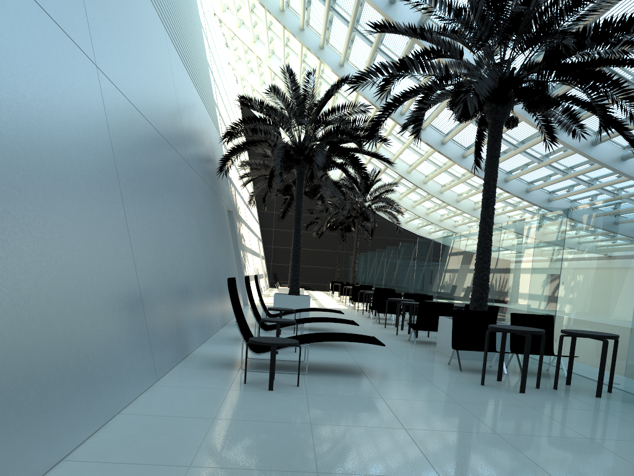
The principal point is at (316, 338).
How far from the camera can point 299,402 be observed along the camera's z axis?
5.37 m

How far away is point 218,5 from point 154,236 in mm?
23534

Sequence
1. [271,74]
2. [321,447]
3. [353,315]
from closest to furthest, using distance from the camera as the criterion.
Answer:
[321,447] → [353,315] → [271,74]

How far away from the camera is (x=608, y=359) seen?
764 cm

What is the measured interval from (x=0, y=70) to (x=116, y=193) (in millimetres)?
2068

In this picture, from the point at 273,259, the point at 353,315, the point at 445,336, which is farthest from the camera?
the point at 273,259

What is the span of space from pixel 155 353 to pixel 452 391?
3475 mm

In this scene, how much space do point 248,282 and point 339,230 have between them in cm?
2720

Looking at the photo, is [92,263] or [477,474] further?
[92,263]

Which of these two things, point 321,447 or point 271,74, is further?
point 271,74

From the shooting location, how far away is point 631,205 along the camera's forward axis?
289 inches

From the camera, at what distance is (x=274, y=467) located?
11.7ft

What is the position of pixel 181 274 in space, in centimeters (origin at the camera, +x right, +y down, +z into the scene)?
(-203, -97, 812)

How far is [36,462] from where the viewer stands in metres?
3.10

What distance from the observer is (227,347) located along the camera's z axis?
873 centimetres

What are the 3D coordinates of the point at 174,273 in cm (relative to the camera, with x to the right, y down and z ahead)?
(-201, -92, 761)

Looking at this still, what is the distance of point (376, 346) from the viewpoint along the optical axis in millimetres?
10109

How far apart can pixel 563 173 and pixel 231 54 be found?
852 inches

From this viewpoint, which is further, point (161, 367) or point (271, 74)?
point (271, 74)

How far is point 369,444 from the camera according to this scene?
13.7 ft

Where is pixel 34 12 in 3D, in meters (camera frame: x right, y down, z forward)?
(-2.15, -2.48, 4.10)

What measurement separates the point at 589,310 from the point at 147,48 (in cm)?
780

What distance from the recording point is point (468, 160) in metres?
20.8
